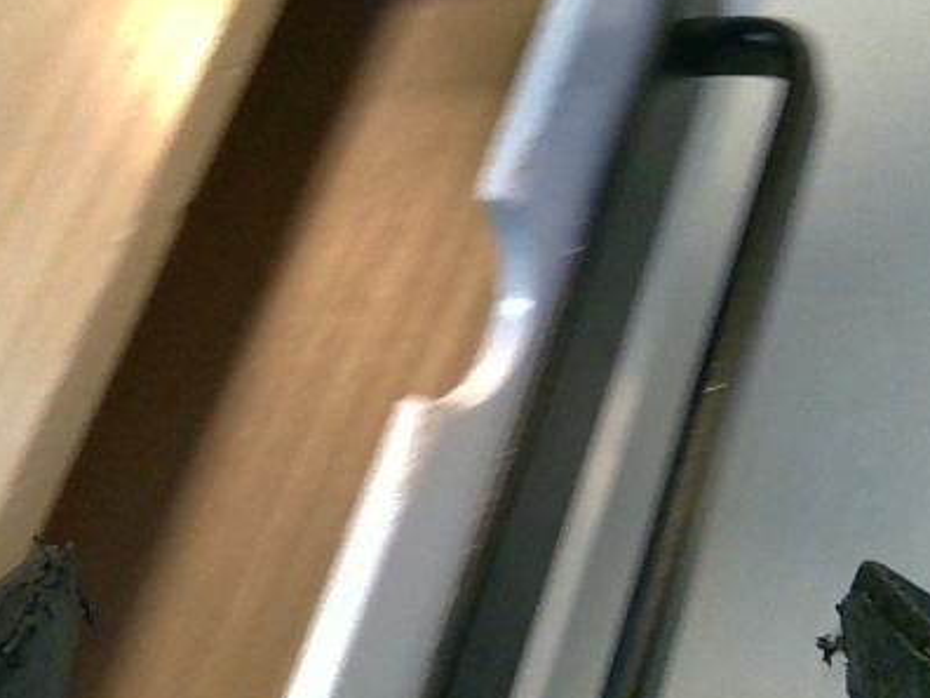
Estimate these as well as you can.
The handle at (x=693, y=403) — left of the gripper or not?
No
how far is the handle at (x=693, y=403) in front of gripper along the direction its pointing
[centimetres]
Approximately 6.7 centimetres
